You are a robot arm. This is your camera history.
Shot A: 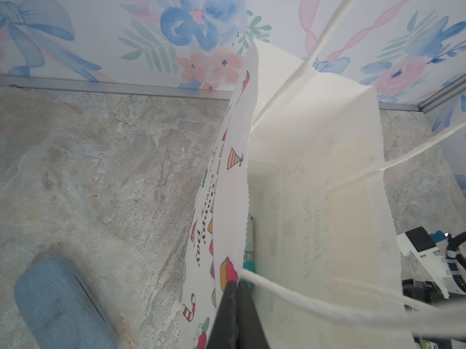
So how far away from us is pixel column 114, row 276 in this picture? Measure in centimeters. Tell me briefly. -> 30.0 centimetres from the camera.
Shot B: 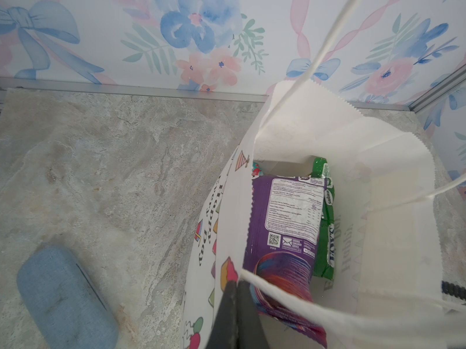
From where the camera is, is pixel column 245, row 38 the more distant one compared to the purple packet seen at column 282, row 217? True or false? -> True.
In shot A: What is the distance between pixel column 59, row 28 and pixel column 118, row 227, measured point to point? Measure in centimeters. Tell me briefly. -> approx 31.3 centimetres
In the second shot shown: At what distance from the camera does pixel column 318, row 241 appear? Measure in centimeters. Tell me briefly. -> I'd say 19.4 centimetres.
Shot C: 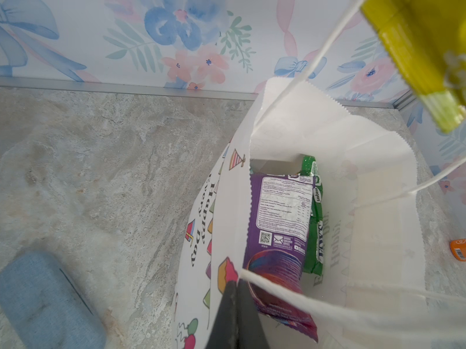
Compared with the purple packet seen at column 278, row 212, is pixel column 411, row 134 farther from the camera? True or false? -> True.
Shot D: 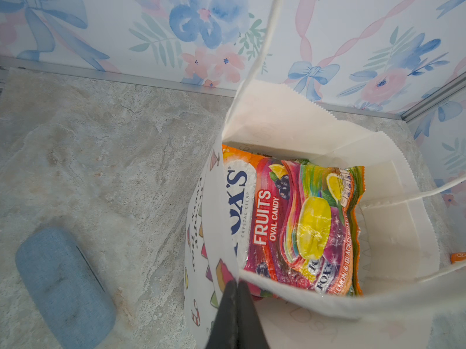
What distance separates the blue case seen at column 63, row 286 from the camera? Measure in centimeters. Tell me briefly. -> Maybe 25.0 centimetres.
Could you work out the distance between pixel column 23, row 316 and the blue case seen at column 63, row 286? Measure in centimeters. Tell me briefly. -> About 7.0 centimetres apart.
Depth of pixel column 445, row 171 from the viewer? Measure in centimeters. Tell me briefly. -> I'd say 63.8 centimetres.
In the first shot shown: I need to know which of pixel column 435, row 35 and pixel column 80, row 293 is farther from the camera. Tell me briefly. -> The farther one is pixel column 435, row 35.
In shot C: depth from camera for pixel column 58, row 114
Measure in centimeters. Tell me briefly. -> I'd estimate 36.8 centimetres.
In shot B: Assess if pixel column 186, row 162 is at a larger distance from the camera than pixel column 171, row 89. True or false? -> False.
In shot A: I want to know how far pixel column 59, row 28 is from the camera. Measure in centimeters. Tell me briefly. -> About 32.6 centimetres.
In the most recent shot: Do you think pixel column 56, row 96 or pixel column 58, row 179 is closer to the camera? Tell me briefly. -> Pretty sure it's pixel column 58, row 179.
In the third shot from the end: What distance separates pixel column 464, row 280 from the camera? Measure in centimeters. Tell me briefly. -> Close to 44.6 centimetres.
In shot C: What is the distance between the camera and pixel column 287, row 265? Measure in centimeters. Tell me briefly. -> Estimated at 17.7 centimetres.
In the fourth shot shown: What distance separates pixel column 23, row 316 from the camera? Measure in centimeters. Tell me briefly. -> 25.8 centimetres.
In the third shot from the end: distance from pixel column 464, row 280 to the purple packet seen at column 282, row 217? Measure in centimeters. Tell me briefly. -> The distance is about 60.1 centimetres.
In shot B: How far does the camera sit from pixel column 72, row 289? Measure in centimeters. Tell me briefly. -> 25.6 centimetres from the camera.
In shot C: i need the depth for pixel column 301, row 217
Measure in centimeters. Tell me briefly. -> Somewhere near 19.8 centimetres.
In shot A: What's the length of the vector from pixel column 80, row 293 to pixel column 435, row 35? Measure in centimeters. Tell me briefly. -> My estimate is 82.1 centimetres.
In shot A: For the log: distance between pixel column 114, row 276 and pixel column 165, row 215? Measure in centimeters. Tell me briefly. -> I'd say 10.9 centimetres.
